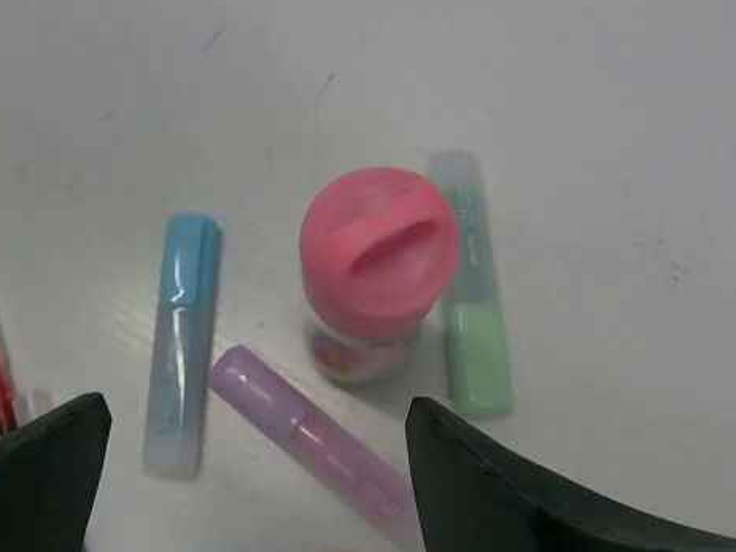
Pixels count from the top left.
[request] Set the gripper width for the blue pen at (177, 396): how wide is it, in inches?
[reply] 1.0 inches
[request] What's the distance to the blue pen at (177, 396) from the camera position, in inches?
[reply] 11.0 inches
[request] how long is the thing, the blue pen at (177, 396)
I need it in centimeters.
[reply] 11.8 centimeters
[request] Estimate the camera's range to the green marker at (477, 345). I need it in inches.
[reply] 10.7 inches
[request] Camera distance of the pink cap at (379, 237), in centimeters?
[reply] 15.6 centimeters
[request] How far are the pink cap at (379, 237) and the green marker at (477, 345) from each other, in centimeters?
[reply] 13.4 centimeters
